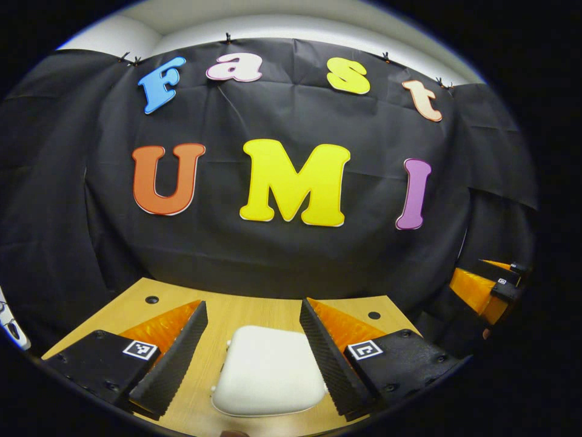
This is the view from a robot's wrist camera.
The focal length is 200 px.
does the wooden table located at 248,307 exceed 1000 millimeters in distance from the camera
no

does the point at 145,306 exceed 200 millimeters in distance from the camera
yes

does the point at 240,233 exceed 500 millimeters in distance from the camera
yes

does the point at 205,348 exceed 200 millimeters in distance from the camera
yes

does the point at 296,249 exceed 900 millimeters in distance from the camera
no

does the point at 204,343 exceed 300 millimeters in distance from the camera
yes

